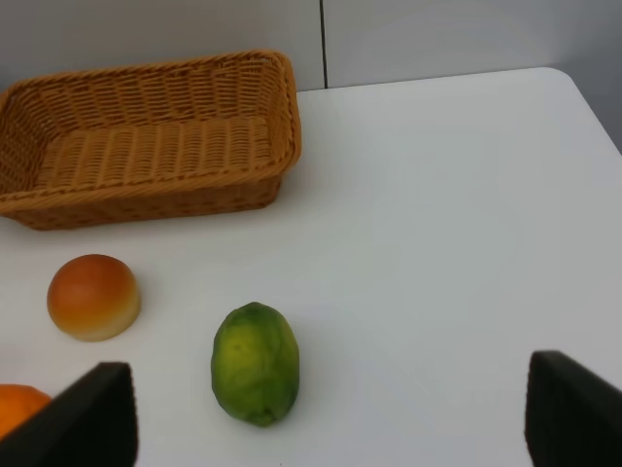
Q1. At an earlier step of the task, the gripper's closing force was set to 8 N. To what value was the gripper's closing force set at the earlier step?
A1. The gripper's closing force was set to 8 N.

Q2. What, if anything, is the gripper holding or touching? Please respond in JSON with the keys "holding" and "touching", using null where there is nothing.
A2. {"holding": null, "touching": null}

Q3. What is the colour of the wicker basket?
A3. The wicker basket is brown.

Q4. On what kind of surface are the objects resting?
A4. The objects are resting on a plain white tabletop.

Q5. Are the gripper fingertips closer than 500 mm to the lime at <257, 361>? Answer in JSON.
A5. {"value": true}

